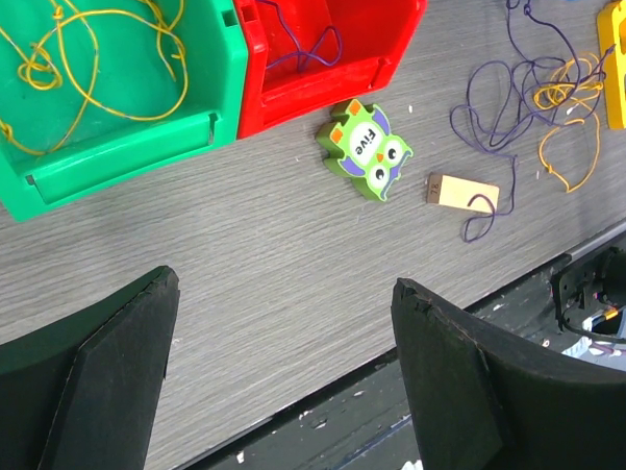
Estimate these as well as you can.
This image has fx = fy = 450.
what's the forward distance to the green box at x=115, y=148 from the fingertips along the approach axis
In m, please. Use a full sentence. Depth-wise, along the approach, the green box at x=115, y=148 lies in front of the fingers by 0.085 m.
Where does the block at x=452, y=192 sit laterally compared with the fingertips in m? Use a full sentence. The left-right offset of the block at x=452, y=192 with respect to the end effector is 0.139 m right.
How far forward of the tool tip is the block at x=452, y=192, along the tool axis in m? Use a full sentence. For the fingertips to be even with the block at x=452, y=192, the arm must advance 0.182 m.
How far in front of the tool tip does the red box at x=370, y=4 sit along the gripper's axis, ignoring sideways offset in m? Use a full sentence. Moving straight along its axis, the tool tip reaches the level of the red box at x=370, y=4 after 0.208 m.
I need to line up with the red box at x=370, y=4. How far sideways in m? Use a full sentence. To be in line with the red box at x=370, y=4, the fingertips should slide 0.054 m right.
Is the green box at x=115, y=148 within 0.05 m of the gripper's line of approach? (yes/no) no
